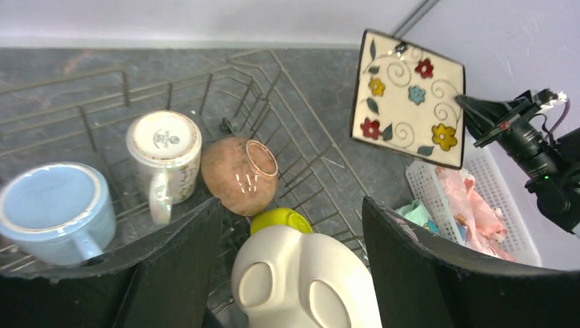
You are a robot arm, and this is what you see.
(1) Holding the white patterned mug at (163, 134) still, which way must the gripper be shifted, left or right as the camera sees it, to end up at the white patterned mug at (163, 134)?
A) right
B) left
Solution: B) left
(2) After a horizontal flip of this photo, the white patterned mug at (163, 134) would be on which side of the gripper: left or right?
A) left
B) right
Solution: B) right
